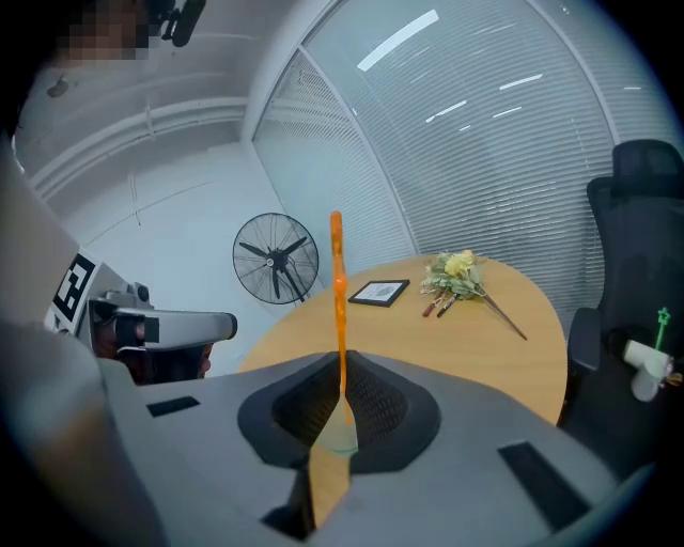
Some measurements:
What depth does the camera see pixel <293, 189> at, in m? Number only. 1.307
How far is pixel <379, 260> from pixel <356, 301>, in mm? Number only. 546
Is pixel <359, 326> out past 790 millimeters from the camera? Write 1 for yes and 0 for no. 0
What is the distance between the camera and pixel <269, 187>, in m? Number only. 1.489
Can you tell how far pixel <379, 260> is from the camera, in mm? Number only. 1081
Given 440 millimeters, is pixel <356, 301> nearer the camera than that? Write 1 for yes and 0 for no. 0
